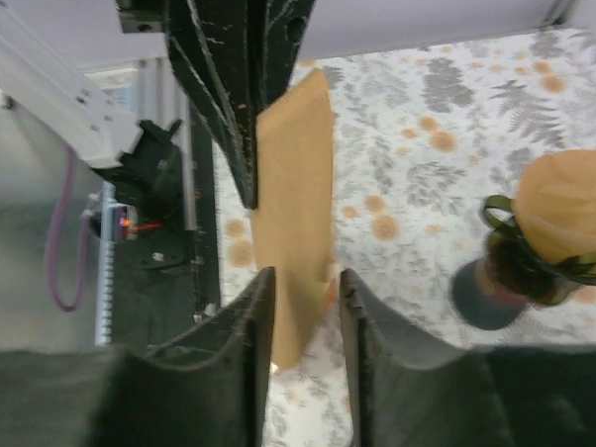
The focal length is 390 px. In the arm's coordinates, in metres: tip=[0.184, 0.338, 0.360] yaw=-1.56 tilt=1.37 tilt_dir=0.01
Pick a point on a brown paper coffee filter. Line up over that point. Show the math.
Brown paper coffee filter: at (572, 203)
Spot straight below the gripper: (306, 277)
Error right in the picture ≈ 0.228 m
Error up in the picture ≈ 0.119 m
Picture right, in the arm's axes = (cos(yaw), sin(yaw)) = (cos(-1.56), sin(-1.56)) = (0.011, -1.000)
Picture up, in the arm's axes = (-sin(yaw), cos(yaw)) = (1.000, 0.011)
Move = error right · picture right + error up · picture up = 0.228 · (0.011, -1.000) + 0.119 · (1.000, 0.011) = (0.122, -0.227) m
Goal = tip + move = (0.184, 0.338) + (0.122, -0.227) = (0.306, 0.111) m
Distance to move = √(0.122² + (-0.227)²) = 0.258 m
Lined up before the move (within 0.02 m)? 0.258 ≥ 0.02, so no
